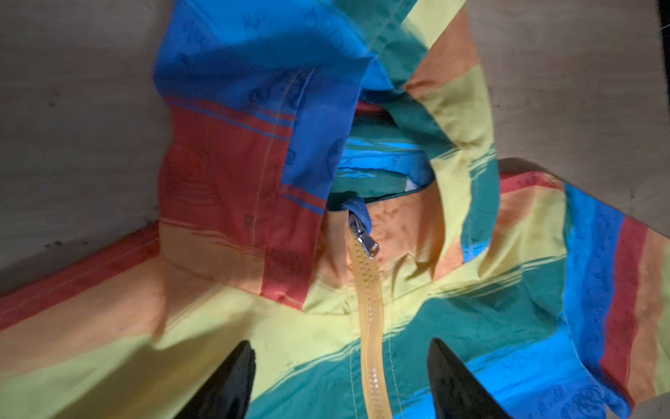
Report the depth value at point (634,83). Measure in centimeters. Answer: ~31.3 cm
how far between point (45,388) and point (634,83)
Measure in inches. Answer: ~22.3 in
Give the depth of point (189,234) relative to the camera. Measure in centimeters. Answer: ~12.1 cm
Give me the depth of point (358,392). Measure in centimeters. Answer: ~16.6 cm
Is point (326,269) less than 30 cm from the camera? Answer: Yes
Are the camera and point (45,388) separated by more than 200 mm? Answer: No
